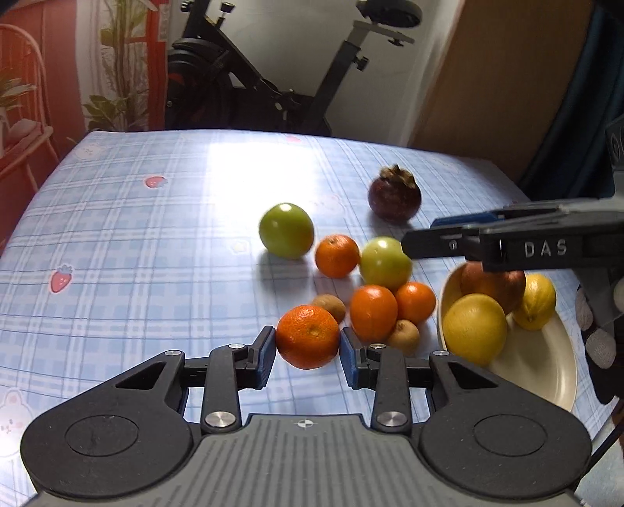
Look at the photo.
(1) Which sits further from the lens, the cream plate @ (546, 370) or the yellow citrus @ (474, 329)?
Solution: The cream plate
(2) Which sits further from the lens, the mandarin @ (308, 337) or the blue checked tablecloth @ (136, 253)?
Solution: The blue checked tablecloth
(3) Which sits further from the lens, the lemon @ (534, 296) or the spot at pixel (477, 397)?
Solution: The lemon @ (534, 296)
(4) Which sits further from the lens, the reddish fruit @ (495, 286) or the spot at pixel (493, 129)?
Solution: The spot at pixel (493, 129)
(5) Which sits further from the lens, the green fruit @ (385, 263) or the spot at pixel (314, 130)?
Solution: The spot at pixel (314, 130)
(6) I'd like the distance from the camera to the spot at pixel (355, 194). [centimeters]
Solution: 35.0 centimeters
